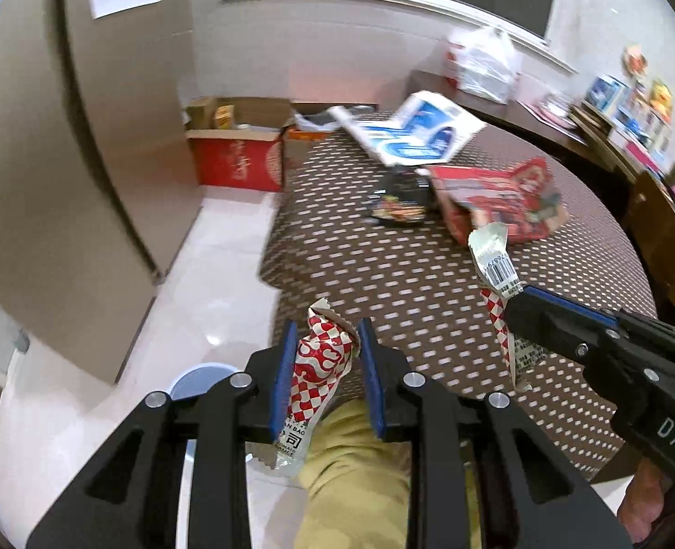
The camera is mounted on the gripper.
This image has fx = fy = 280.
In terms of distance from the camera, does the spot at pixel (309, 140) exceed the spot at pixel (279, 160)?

No.

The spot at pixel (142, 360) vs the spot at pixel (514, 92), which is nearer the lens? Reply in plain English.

The spot at pixel (142, 360) sits closer.

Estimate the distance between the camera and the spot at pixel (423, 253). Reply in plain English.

It's about 22.7 cm away.

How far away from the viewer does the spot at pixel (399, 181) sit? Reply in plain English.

It's 26.3 cm away.

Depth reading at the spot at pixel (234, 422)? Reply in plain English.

It's roughly 6.2 cm from the lens.

